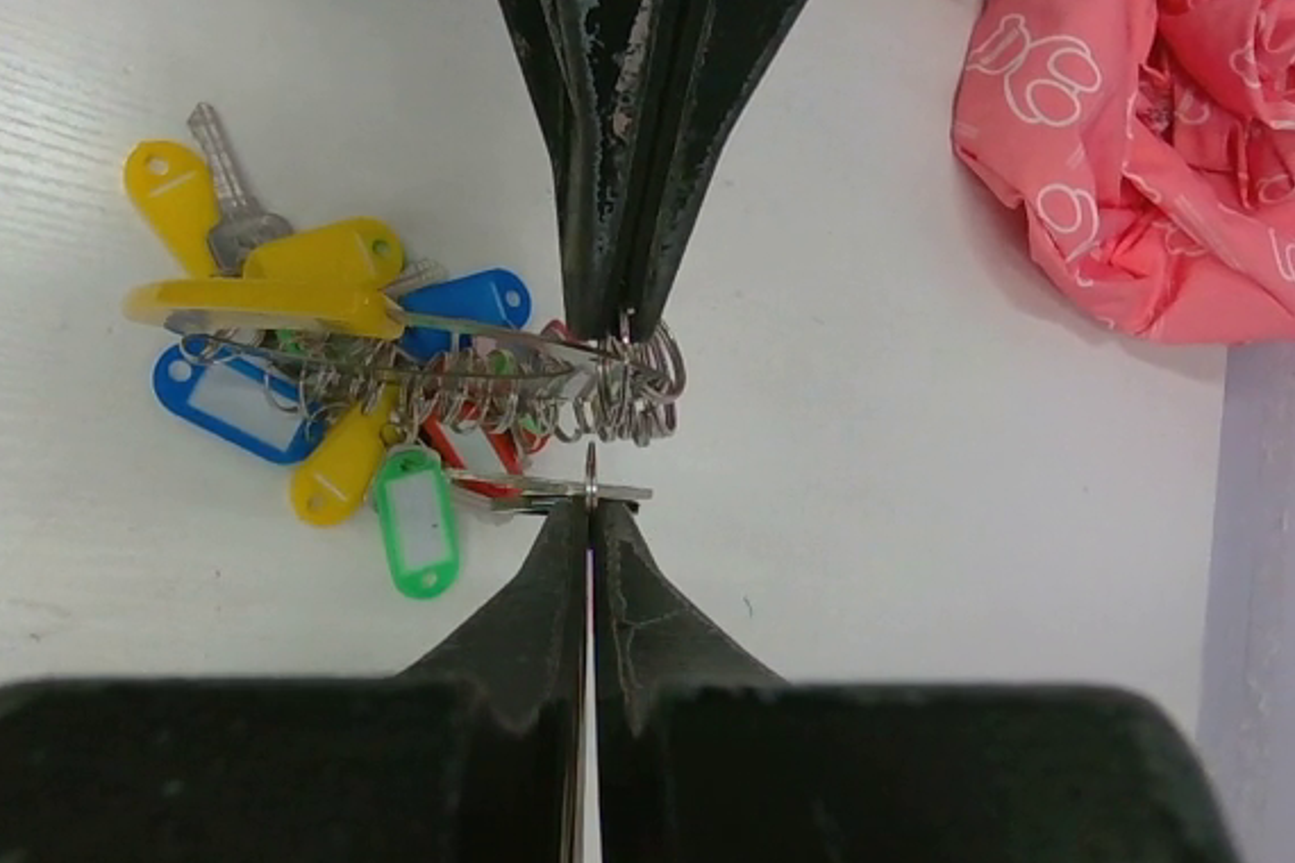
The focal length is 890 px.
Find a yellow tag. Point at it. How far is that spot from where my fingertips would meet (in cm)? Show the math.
Where the fingertips would meet: pixel (593, 519), depth: about 14.9 cm
Yellow tag: pixel (166, 178), depth: about 23.8 cm
Forward = object depth - fingertip depth = 23.8 - 14.9 = 8.9 cm
Right of the fingertips: about -11.6 cm
Down from the fingertips: about -8.2 cm
Total distance = sqrt(forward^2 + right^2 + down^2) = sqrt(8.9^2 + (-11.6)^2 + (-8.2)^2) = 16.8 cm
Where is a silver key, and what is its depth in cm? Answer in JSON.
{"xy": [244, 228], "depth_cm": 24.8}
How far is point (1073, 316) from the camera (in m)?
0.48
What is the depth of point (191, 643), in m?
0.24
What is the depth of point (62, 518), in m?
0.23
